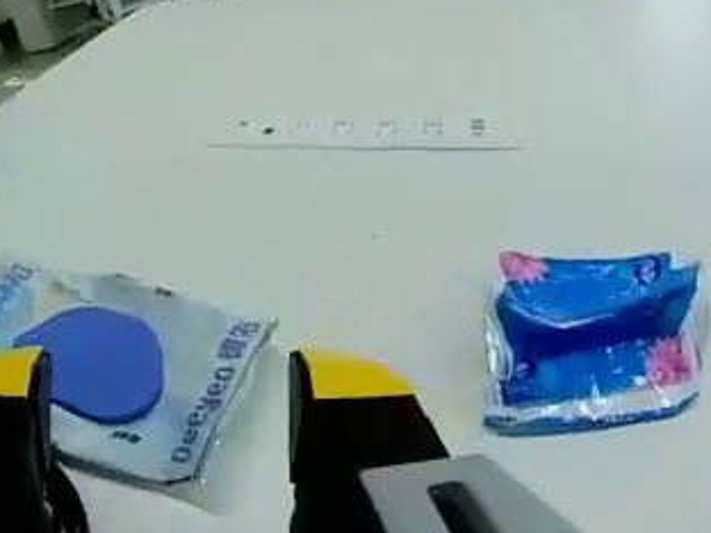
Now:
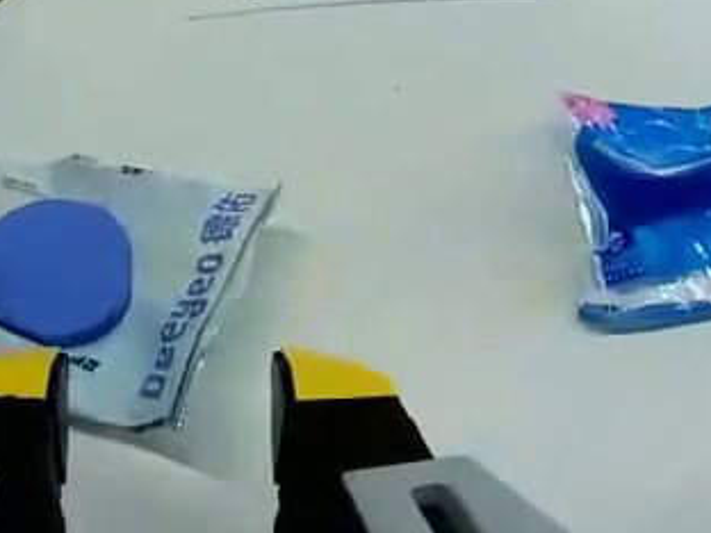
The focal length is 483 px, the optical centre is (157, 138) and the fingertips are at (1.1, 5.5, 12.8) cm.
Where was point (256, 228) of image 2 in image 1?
[258, 350]
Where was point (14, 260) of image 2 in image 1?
[65, 353]
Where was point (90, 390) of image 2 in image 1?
[131, 455]
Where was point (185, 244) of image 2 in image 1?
[205, 357]
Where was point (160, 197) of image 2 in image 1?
[186, 317]
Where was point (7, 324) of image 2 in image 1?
[61, 402]
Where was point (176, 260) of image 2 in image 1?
[198, 368]
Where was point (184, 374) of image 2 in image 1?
[205, 448]
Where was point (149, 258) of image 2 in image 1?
[177, 364]
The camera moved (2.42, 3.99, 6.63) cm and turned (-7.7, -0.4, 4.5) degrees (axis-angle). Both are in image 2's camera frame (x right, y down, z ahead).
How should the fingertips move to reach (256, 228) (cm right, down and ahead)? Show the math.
Match in image 1: (258, 350)
Lens distortion: too large to triangulate
Depth by eye ≈ 16.8 cm
Right of the camera = (x - centre x) * depth / focal length = (256 - 157) * 16.8 / 483 = 3.4 cm
Down from the camera = (y - centre y) * depth / focal length = (228 - 138) * 16.8 / 483 = 3.1 cm
From the fingertips = (right, down, depth) - fingertips = (3.4, 3.1, 16.8) - (1.1, 5.5, 12.8) = (2.3, -2.4, 4.0) cm
Is that point where the fingertips would close? no
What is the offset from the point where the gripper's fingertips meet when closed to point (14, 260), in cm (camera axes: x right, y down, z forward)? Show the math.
Match in image 1: (65, 353)
Lens distortion: large, but it has little effect on this depth
With the camera's turn undone = (65, 353) rotated by (7.7, 0.4, -4.5) degrees = (87, 285)
Shift in x = 87 - 14 = 73 px
Pixels from centre = 87 - 157 = -70 px
Depth = (focal length * move right - pixels from centre * move ahead) / shift = (483 * 2.42 - (-70) * 6.63) / 73 = (1168.86 - (-464.1)) / 73 = 1632.96 / 73 = 22.4 cm
Right of the camera ≈ -7.0 cm
Down from the camera ≈ 6.0 cm
From the fingertips = (right, down, depth) - fingertips = (-7.0, 6.0, 22.4) - (1.1, 5.5, 12.8) = (-8.1, 0.5, 9.6) cm
Is that point where the fingertips would close? no
